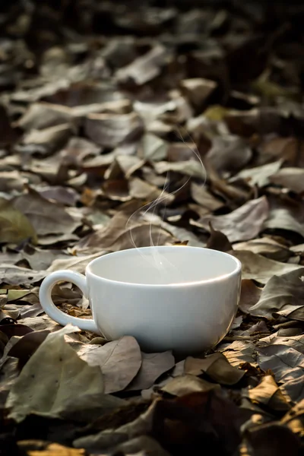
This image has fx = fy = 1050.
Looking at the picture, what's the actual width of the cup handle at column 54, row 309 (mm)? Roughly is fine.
Roughly 31 millimeters.
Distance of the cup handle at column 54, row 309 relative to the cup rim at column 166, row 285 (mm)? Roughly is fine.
Roughly 91 millimeters.
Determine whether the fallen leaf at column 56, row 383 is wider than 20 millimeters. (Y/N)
Y.
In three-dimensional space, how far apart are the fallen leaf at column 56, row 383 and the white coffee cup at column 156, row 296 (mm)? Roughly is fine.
Roughly 78 millimeters.
